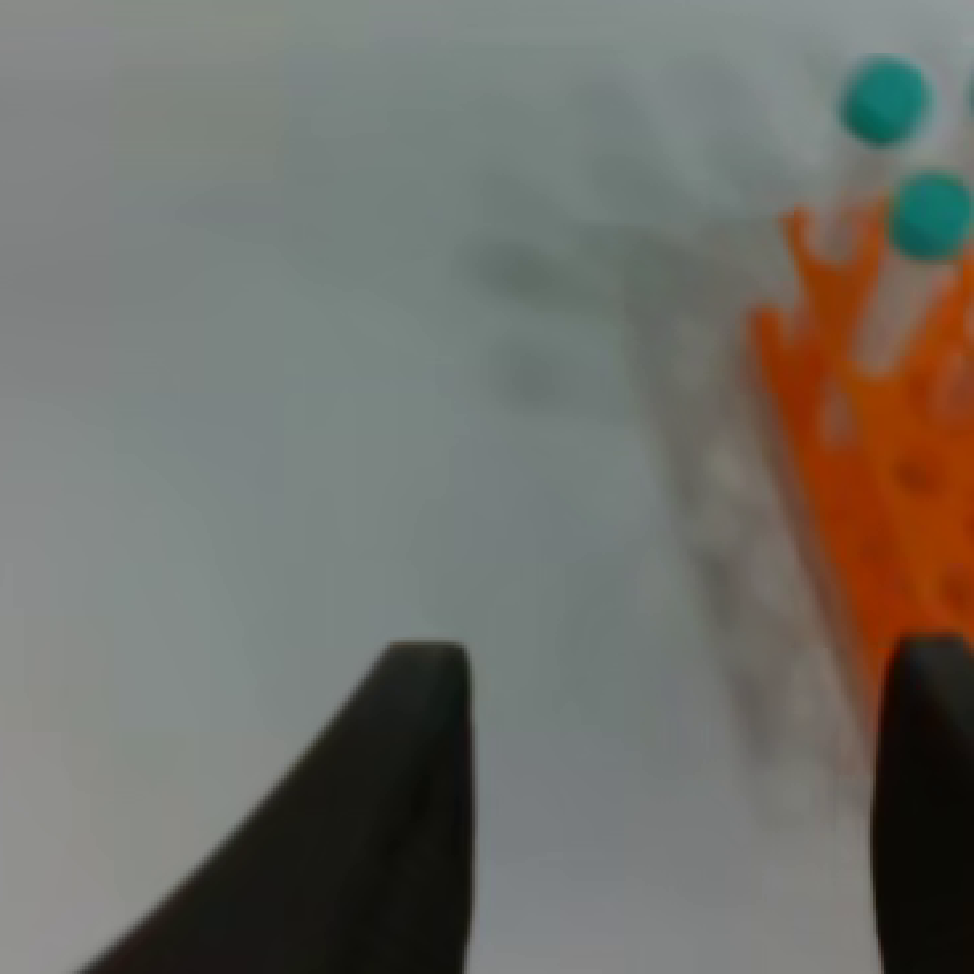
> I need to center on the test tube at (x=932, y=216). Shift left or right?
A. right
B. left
A
